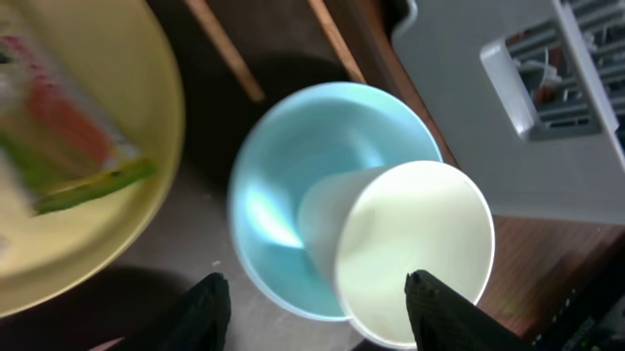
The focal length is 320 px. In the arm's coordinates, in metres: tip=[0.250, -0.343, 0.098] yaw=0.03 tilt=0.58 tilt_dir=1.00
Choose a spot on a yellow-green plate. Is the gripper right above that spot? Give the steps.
Yellow-green plate: pixel (103, 34)
Where the gripper would land: (263, 242)
Gap right in the picture ≈ -0.080 m
Gap up in the picture ≈ 0.105 m
Picture right, in the arm's axes = (cos(yaw), sin(yaw)) = (cos(0.03), sin(0.03)) = (1.000, 0.030)
Picture up, in the arm's axes = (-sin(yaw), cos(yaw)) = (-0.030, 1.000)
Move = gap right * picture right + gap up * picture up = -0.080 * (1.000, 0.030) + 0.105 * (-0.030, 1.000) = (-0.083, 0.103) m
Target = tip + move = (0.250, -0.343) + (-0.083, 0.103) = (0.167, -0.240) m
Length of the move = sqrt((-0.083)^2 + 0.103^2) = 0.132 m
Lined up (within 0.02 m)? 0.132 >= 0.02, so no
